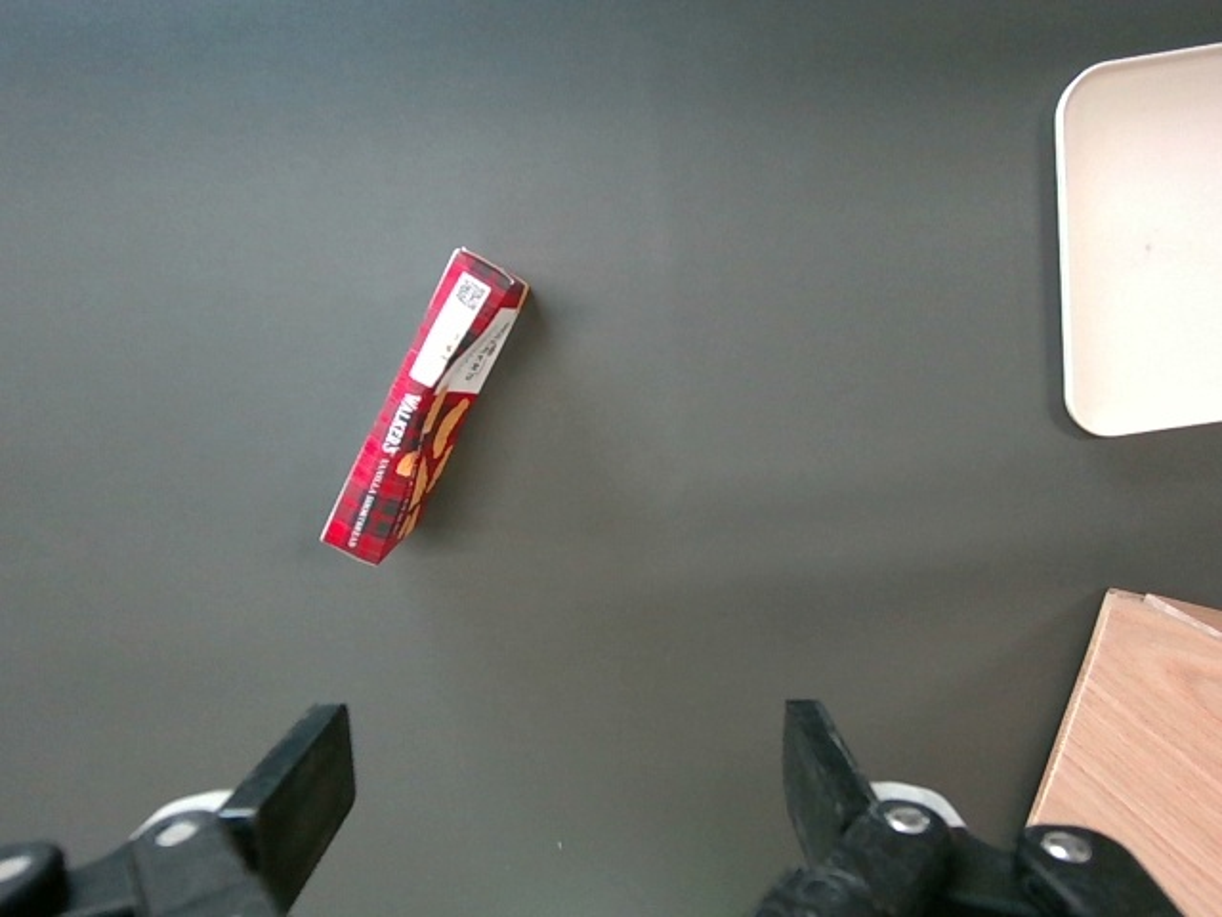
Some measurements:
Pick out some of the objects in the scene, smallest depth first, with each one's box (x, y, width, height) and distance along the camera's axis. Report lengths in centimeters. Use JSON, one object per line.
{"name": "red cookie box", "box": [321, 248, 208, 316], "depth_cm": 44.8}
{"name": "white plastic tray", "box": [1056, 44, 166, 392], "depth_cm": 53.5}

